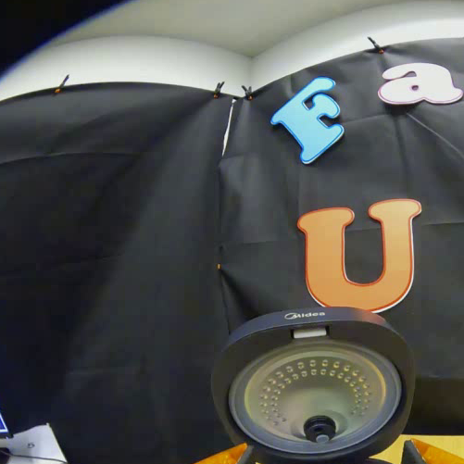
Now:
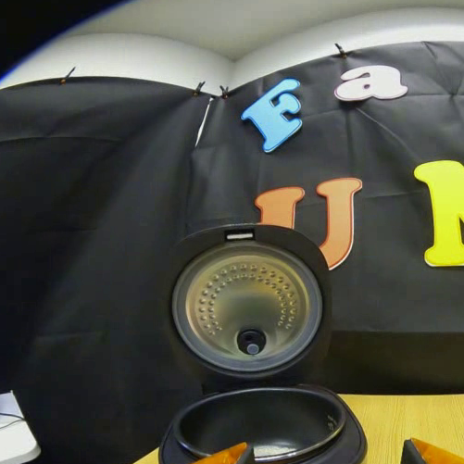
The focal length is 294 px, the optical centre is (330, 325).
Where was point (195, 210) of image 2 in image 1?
[230, 231]
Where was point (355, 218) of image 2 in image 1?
[414, 248]
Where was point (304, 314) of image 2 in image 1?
[379, 401]
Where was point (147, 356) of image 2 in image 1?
[189, 389]
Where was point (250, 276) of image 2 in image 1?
[320, 370]
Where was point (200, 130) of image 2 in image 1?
[225, 137]
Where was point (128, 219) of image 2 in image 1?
[155, 244]
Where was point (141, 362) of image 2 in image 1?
[183, 395]
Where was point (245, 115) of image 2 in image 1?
[276, 119]
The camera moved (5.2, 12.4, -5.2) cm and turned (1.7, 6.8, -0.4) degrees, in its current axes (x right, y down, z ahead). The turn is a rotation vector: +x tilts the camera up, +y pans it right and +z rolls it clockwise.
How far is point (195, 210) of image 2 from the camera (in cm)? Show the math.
Same point in image 1: (230, 231)
Lens distortion: too large to triangulate
Depth by eye ≈ 81.0 cm
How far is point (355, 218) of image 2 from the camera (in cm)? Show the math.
Same point in image 1: (414, 248)
Lens distortion: too large to triangulate
Depth by eye ≈ 66.3 cm
